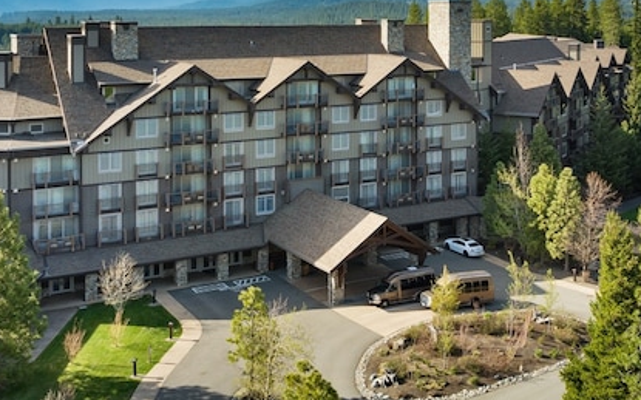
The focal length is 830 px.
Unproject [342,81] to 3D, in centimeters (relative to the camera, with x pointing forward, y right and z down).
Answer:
(6236, 160, -892)

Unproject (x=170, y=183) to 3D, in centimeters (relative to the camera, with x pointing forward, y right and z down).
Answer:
(5448, -992, -113)

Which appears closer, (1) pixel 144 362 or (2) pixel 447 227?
(1) pixel 144 362

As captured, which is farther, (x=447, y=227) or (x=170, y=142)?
(x=447, y=227)

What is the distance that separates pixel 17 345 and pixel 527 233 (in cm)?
3454

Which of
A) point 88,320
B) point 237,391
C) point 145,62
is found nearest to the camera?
point 237,391

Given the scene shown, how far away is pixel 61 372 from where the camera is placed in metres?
40.3

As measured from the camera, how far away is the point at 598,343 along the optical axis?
92.7ft

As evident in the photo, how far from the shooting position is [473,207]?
64.7 meters

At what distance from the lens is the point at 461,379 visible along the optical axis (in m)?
39.9

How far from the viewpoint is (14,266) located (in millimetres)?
38350

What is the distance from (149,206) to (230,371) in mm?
16747

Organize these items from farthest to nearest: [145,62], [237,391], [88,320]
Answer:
[145,62], [88,320], [237,391]

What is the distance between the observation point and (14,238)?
38568 millimetres

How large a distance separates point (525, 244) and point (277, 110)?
19.5 m

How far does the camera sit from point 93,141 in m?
51.2

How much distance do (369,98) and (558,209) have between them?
1578cm

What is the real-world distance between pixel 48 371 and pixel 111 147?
54.8 feet

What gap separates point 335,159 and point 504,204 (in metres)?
12.3

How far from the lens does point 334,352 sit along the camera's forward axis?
1700 inches

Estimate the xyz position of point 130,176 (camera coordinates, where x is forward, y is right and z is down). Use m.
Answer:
(53.19, -12.32, -1.51)

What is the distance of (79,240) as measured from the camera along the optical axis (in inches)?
2025

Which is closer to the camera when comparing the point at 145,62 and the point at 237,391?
the point at 237,391
